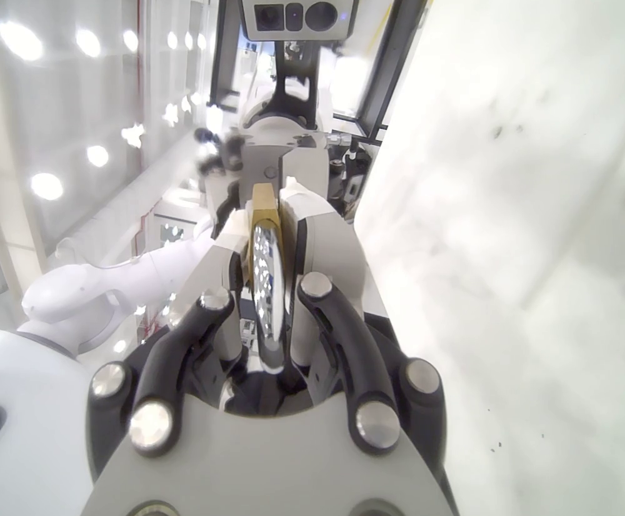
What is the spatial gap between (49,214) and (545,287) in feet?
15.43

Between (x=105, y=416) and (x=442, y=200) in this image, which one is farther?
(x=442, y=200)

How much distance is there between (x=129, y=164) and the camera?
15.287ft

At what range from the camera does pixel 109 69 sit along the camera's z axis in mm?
3583

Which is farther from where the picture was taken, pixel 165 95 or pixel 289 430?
pixel 165 95

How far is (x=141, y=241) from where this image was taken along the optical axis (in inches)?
200.07

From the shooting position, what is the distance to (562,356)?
19.8cm

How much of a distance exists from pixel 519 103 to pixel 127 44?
5489 mm

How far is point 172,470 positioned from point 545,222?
25.7cm

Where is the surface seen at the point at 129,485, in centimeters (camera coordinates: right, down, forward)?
(-3.2, 4.0, 5.1)

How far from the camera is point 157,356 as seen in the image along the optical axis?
2.71 inches

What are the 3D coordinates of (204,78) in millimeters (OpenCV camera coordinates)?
(-2067, -3412, 5129)

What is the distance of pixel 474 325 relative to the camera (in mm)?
275

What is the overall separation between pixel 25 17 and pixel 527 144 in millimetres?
4310

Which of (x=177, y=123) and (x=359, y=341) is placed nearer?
(x=359, y=341)

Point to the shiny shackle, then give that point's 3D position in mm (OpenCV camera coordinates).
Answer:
(268,292), at (-15, 11, 101)

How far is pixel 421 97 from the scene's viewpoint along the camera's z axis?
424 mm

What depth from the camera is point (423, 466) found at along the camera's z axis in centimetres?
6.1
